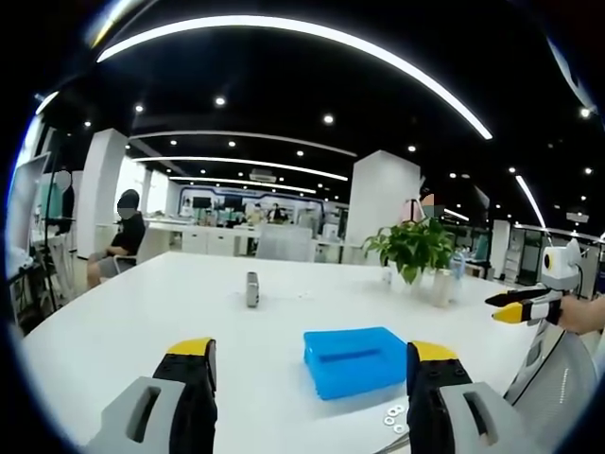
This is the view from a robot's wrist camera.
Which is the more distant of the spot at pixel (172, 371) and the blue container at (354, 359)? The blue container at (354, 359)
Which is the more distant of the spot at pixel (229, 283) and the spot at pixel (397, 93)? The spot at pixel (397, 93)
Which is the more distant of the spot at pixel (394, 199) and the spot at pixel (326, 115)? The spot at pixel (394, 199)
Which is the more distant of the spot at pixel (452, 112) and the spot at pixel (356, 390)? The spot at pixel (452, 112)
